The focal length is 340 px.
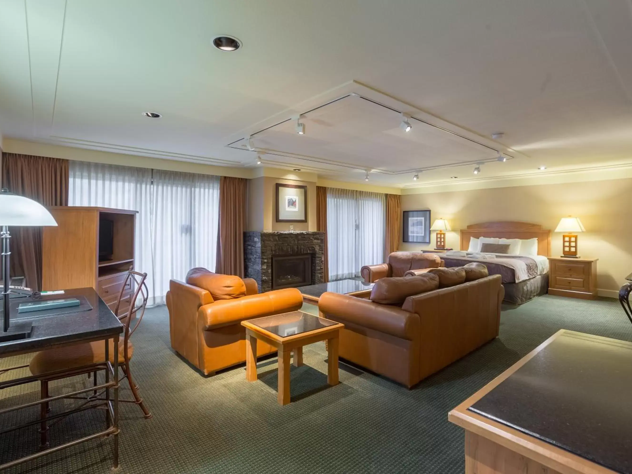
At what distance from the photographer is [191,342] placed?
3094 millimetres

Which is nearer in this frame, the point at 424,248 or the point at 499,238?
the point at 499,238

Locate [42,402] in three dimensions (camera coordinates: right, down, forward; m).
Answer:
(-1.45, 0.88, 1.82)

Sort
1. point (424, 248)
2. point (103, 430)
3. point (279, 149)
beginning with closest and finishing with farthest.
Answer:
1. point (103, 430)
2. point (279, 149)
3. point (424, 248)

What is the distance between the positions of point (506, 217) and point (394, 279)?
580 centimetres

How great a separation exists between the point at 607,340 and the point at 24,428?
3220mm

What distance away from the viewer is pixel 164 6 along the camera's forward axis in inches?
68.0

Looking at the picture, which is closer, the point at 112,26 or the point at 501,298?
the point at 112,26

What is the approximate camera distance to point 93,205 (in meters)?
5.04

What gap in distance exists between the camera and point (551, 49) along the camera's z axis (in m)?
2.06

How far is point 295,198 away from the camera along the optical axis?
22.2ft

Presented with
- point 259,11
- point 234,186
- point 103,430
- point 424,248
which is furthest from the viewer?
point 424,248

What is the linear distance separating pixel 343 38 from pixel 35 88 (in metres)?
2.57

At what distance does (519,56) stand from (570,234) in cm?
560

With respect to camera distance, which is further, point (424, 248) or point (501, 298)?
point (424, 248)

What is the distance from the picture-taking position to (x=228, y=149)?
493 cm

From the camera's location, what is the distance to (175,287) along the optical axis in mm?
3348

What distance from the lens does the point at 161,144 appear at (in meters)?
4.68

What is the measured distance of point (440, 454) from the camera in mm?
1927

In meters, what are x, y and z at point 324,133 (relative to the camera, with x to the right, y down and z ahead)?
(0.10, -1.24, 4.01)

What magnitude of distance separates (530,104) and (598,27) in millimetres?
1196

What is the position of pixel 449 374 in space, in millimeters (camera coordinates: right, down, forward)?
(1185, 1221, 2944)

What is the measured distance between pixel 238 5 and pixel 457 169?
5.62m
